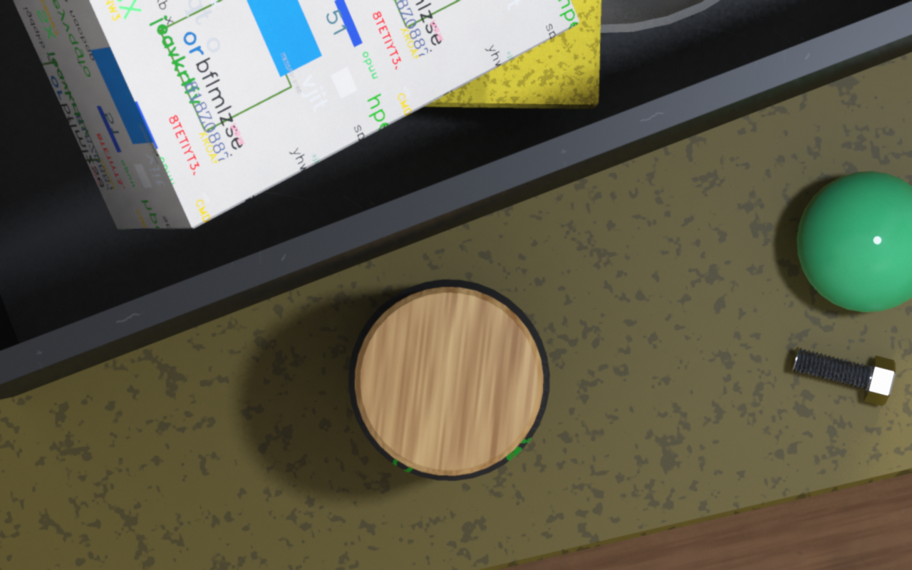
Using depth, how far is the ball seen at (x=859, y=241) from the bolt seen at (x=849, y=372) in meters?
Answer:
0.06 metres
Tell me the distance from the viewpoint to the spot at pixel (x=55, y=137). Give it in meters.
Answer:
1.21 metres
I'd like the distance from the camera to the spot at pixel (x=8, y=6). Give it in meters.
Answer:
1.21 metres
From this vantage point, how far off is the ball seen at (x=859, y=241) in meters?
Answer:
1.16 metres
